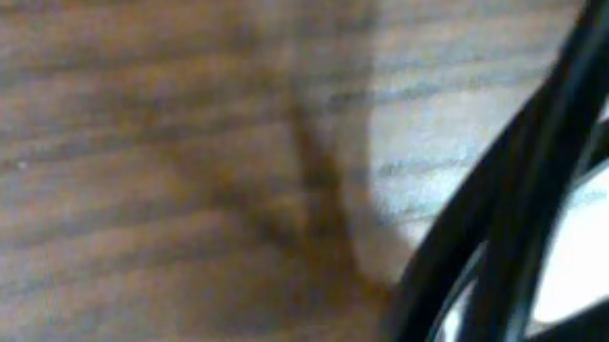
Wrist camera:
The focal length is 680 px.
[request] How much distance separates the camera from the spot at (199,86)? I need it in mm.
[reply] Roughly 71 mm.
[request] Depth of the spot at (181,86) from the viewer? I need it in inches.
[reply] The spot at (181,86) sits about 2.8 in away.
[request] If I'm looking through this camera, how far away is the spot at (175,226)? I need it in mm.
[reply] Around 78 mm.
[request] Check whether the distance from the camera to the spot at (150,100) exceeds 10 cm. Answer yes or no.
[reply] no
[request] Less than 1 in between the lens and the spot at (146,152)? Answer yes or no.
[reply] no
